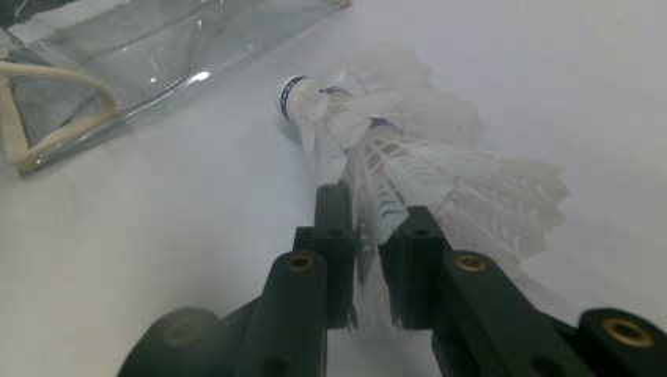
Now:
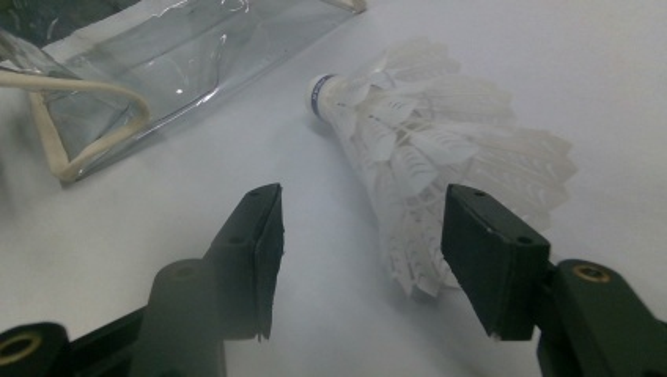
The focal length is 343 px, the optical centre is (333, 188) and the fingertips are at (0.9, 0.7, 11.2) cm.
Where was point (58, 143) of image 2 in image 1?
[19, 130]
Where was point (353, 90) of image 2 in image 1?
[313, 102]
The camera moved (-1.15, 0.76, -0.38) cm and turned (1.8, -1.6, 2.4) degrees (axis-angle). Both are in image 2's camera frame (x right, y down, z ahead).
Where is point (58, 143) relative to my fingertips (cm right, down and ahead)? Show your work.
Same point in image 1: (19, 130)
Lens distortion: small
With the camera's turn undone = (19, 130) rotated by (-1.8, 1.6, -2.4) degrees = (36, 155)
Shift in x = 36 - 58 = -22 px
Pixels from centre = 36 - 333 = -297 px
Depth = (focal length * move right - pixels from centre * move ahead) / shift = (343 * (-1.15) - (-297) * (-0.38)) / (-22) = (-394.45 - 112.86) / (-22) = -507.31 / (-22) = 23.1 cm
Right of the camera: about -18.7 cm
Down from the camera: about -3.0 cm
From the fingertips = (right, down, depth) - fingertips = (-18.7, -3.0, 23.1) - (0.9, 0.7, 11.2) = (-19.6, -3.7, 11.9) cm
Between the fingers? no
